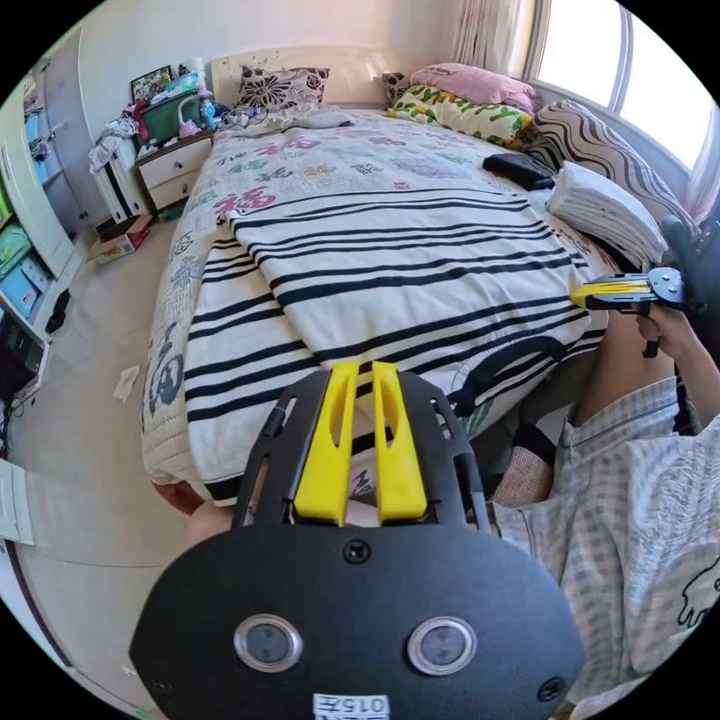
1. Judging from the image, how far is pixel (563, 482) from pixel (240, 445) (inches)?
~19.7 in
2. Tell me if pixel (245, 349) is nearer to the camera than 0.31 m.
yep
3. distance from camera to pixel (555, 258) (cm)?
~31.7 cm
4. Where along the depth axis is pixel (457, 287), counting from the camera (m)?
~0.257 m
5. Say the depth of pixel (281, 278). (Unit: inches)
~9.1 in
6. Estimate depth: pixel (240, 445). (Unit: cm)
~16.9 cm
